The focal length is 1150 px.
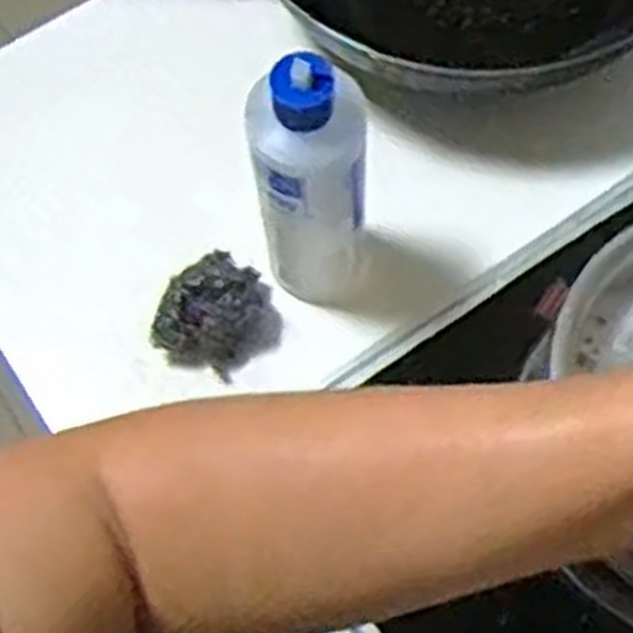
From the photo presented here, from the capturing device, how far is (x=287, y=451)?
37.6cm

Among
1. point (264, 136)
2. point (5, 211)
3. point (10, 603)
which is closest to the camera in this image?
point (10, 603)

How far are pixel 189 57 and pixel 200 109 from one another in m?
0.04

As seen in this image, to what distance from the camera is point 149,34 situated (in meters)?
0.91

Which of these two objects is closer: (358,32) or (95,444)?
(95,444)

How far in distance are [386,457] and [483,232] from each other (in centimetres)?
51.3

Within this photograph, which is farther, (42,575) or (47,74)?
(47,74)

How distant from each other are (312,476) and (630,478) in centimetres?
10.0

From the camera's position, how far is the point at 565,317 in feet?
2.00

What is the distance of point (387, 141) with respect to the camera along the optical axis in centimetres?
78.6

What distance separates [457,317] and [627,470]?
407 millimetres

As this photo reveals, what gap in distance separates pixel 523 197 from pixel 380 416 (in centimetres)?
51.6

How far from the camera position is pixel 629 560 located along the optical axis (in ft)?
2.02

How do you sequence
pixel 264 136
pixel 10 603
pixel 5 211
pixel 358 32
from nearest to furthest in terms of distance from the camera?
pixel 10 603 < pixel 264 136 < pixel 358 32 < pixel 5 211

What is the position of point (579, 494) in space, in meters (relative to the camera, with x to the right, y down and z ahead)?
(0.082, 0.055, 0.353)

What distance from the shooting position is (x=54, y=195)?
0.95 m

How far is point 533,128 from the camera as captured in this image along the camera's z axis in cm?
83.0

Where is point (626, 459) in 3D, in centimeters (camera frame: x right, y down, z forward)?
(9.5, 4.4, 35.0)

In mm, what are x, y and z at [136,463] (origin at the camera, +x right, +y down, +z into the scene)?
(-60, 49, 385)

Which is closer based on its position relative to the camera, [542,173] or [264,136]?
[264,136]

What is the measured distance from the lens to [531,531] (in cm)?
35.8

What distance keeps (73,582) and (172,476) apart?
0.166ft

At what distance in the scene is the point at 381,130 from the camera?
0.78 metres
